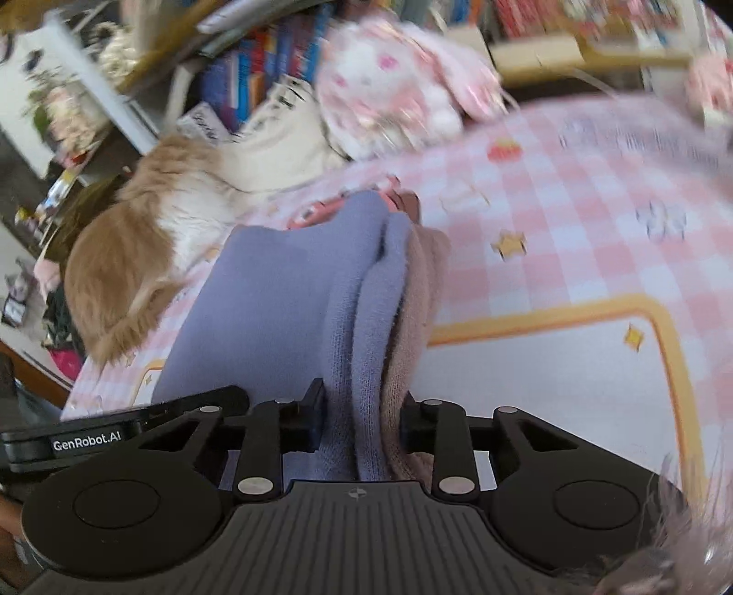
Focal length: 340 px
Operator: Guess how far the spot at pixel x=238, y=171 is from the lens.
[A] 0.134 metres [B] 0.257 metres [C] 0.494 metres [D] 0.949 metres
Robot: C
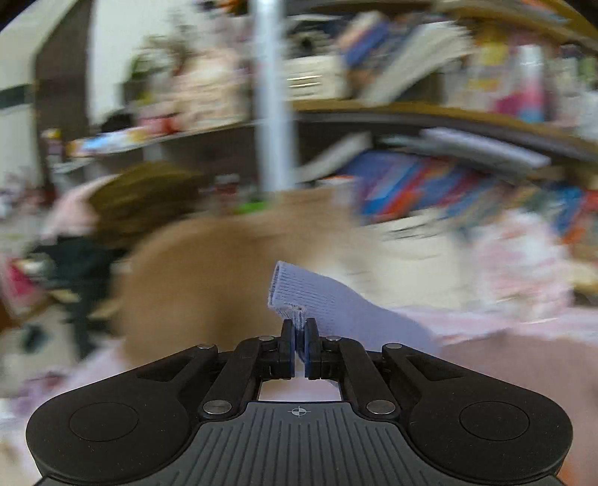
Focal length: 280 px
Operator: Guess how far the spot at pixel x=320, y=243 is from the lens.
[A] 0.391 metres [B] 0.221 metres [C] 0.124 metres [D] 0.694 metres
Robot: A
